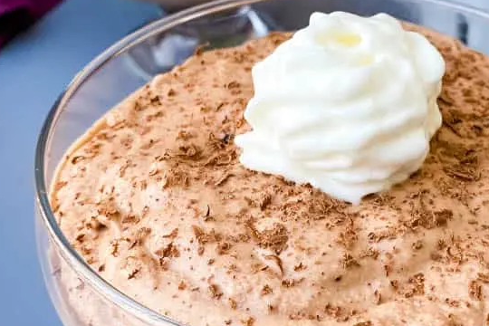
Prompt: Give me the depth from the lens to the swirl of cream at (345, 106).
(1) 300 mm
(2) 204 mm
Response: (1)

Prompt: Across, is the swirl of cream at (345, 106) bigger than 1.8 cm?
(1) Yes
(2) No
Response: (1)

